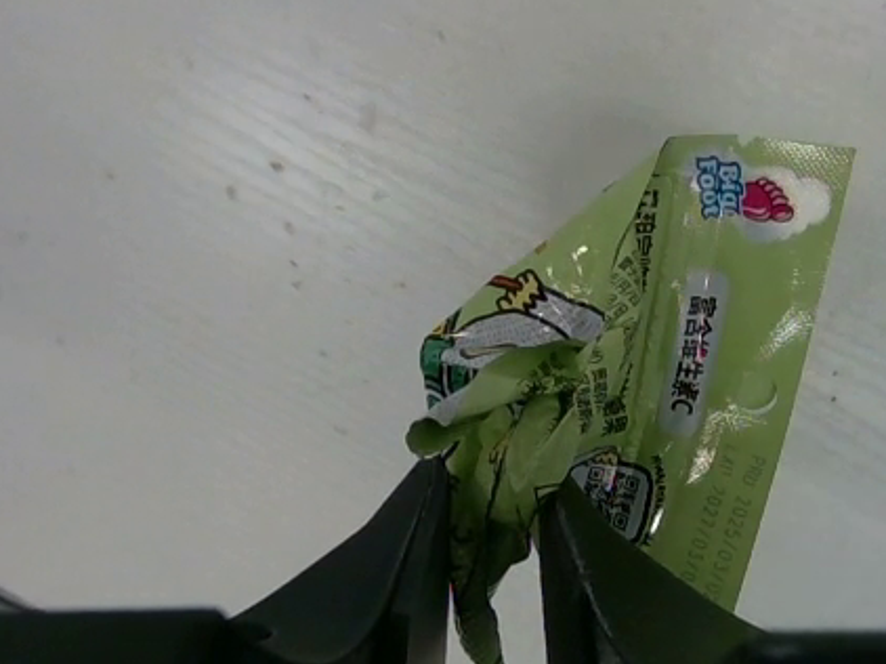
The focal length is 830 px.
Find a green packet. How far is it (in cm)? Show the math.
Location: (630, 360)
Opposite edges: (421, 351), (781, 440)
Size in pixels = √((781 - 421)² + (440 - 351)²) = 371 px
True size ≈ 6.4 cm
Depth = focal length × true size / size in pixels = 830 × 6.4 / 371 = 14.3 cm
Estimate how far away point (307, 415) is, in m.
0.24
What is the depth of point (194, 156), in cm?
21.9
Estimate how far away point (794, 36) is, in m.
0.18
